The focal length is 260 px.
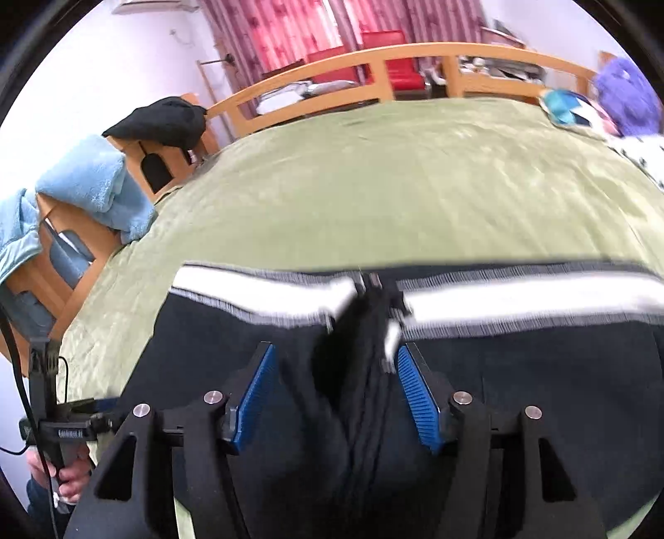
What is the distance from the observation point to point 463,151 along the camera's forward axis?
0.415 m

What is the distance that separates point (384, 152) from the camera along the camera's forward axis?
483 millimetres

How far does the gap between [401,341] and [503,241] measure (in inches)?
7.24

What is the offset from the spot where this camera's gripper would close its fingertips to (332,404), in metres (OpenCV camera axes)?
(-0.004, 0.048, 0.034)

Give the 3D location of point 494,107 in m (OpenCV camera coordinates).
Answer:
(0.533, -0.593, 0.589)

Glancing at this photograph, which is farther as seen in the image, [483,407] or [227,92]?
[227,92]

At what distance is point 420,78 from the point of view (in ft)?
4.066

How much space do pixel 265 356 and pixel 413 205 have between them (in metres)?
0.299

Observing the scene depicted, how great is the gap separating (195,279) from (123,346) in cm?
21.5

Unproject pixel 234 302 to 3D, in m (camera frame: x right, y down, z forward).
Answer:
(-0.101, 0.020, 0.238)

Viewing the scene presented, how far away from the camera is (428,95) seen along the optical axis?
1.255 metres

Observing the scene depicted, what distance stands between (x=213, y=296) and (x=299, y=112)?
969 mm

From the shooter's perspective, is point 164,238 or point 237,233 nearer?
point 237,233

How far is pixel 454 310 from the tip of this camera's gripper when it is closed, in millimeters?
98

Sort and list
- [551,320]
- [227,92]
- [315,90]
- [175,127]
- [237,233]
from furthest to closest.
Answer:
[227,92], [315,90], [175,127], [237,233], [551,320]

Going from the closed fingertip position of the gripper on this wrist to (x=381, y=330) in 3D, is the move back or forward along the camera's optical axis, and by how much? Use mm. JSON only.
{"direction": "forward", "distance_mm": 45}

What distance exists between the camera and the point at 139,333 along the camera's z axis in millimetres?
313

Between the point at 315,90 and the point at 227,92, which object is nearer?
the point at 315,90

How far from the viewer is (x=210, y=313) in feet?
0.794

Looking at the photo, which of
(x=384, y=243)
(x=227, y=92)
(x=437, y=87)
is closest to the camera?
(x=384, y=243)

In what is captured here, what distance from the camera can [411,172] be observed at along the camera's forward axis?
0.398 metres

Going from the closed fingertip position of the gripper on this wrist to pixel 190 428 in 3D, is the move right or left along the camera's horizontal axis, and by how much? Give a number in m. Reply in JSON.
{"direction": "left", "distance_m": 0.045}

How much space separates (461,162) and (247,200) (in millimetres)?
435

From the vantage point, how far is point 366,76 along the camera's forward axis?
1.555 metres

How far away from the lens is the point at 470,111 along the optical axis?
585 millimetres

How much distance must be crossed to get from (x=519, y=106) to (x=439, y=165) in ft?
2.191

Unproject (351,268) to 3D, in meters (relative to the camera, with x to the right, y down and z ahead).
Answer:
(0.016, -0.015, 0.281)
